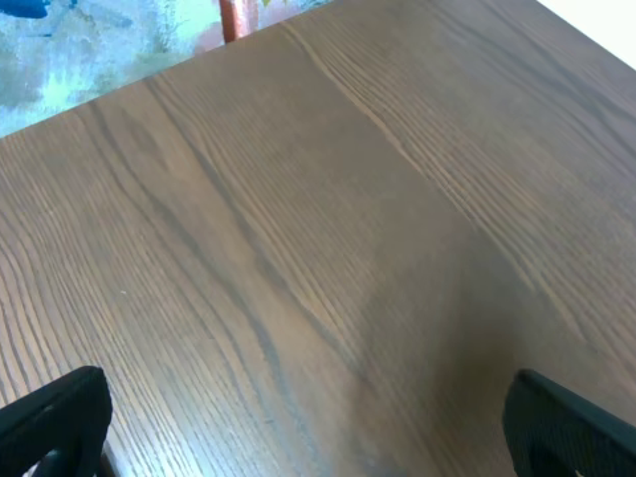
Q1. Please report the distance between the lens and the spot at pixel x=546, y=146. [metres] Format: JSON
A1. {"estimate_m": 0.50}

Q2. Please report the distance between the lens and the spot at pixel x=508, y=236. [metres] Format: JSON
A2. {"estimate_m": 0.44}

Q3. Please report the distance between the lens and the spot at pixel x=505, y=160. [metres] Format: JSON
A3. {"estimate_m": 0.48}

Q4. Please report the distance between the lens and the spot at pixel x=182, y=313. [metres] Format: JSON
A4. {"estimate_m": 0.38}

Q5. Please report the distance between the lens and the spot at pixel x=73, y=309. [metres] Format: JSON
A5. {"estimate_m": 0.38}

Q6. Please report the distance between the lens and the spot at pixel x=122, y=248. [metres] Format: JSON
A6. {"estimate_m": 0.41}

